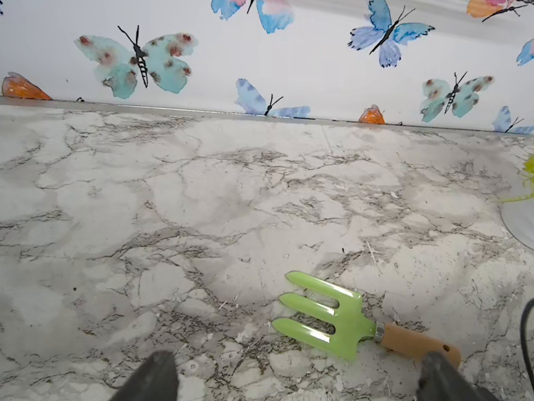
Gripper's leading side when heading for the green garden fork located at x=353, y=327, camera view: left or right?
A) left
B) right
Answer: B
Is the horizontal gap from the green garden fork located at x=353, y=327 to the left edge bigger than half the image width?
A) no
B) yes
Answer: B
